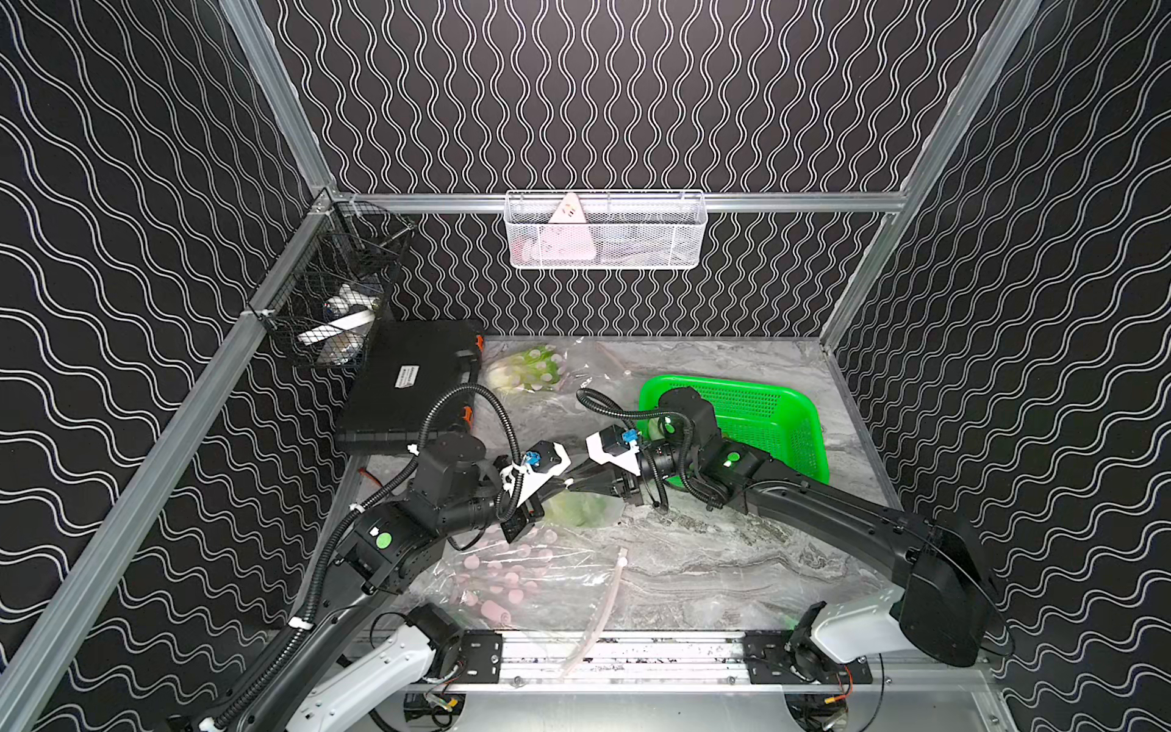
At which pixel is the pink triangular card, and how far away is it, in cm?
(568, 235), 88.2 cm
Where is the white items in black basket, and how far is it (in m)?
(349, 316), 0.765 m
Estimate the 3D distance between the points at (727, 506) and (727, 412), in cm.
49.3
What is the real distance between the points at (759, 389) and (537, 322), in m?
0.592
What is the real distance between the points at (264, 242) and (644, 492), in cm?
83.5
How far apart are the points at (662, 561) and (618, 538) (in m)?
0.093
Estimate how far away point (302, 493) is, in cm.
87.3
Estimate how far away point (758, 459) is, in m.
0.582
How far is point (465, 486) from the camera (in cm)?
50.6
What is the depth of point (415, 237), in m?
1.040
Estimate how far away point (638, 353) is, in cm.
120.4
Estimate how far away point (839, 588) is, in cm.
83.0
